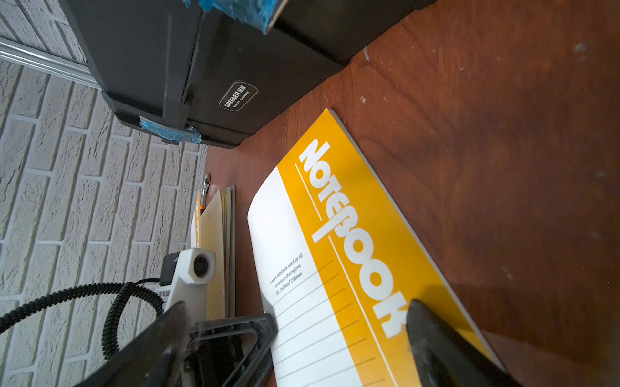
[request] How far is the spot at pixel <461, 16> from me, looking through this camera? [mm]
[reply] 98 millimeters.
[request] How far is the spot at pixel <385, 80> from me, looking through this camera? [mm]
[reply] 130 millimeters.
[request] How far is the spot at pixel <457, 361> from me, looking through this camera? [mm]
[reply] 67 millimeters.
